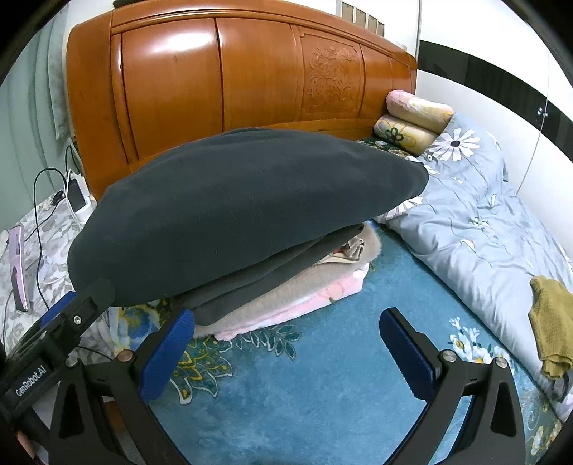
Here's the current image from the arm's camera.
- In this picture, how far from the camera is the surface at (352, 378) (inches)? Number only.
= 10.3
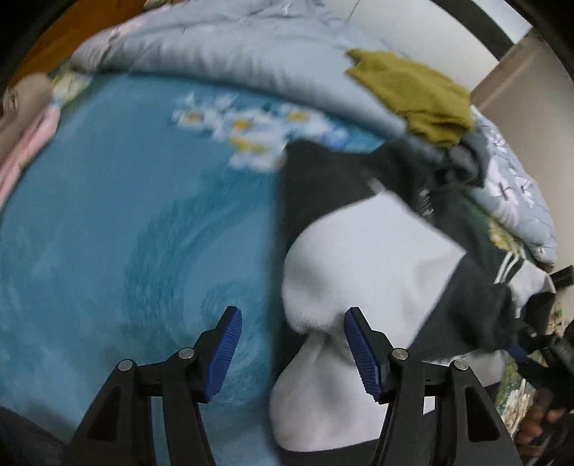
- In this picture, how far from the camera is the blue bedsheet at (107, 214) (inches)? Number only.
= 5.9
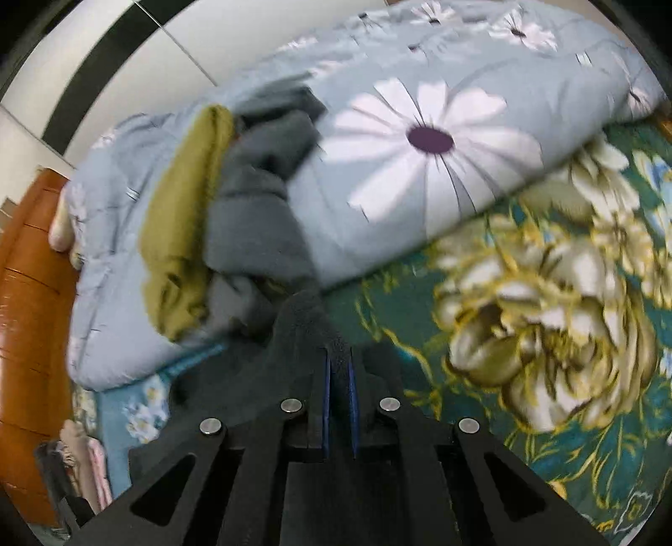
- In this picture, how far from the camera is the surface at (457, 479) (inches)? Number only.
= 2.0
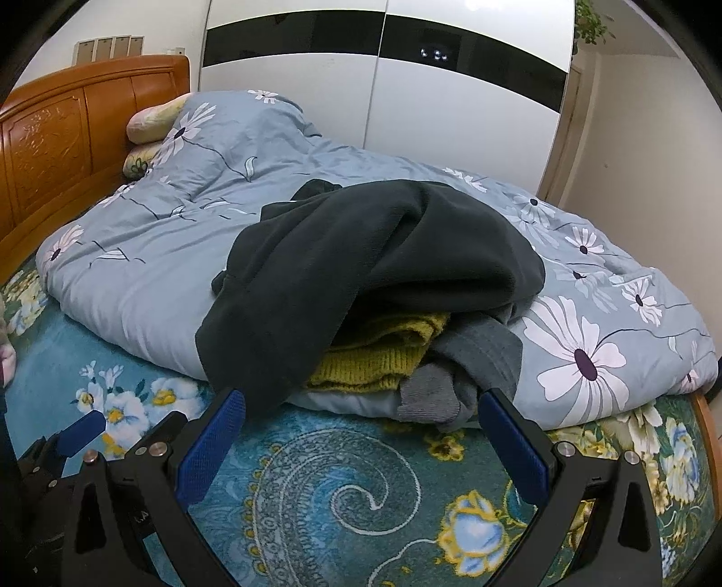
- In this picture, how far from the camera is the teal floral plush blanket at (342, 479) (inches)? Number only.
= 7.9
